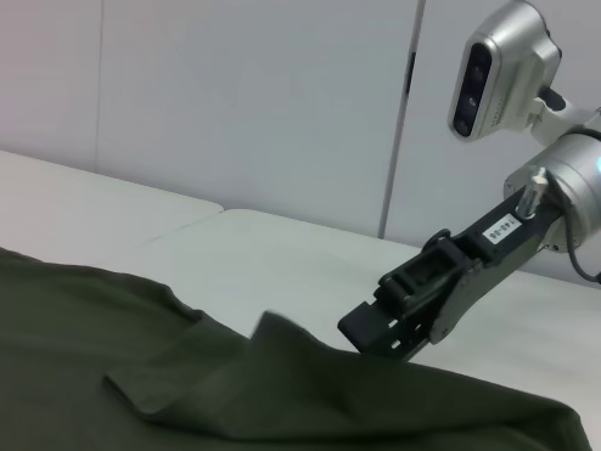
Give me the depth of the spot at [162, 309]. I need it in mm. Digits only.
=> 543
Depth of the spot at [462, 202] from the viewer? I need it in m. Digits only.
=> 0.811
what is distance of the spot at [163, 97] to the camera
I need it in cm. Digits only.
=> 90.6
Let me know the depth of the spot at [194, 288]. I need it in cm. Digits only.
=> 61.5
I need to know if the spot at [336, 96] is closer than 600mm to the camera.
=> no
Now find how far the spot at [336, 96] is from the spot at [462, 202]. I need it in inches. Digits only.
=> 7.2
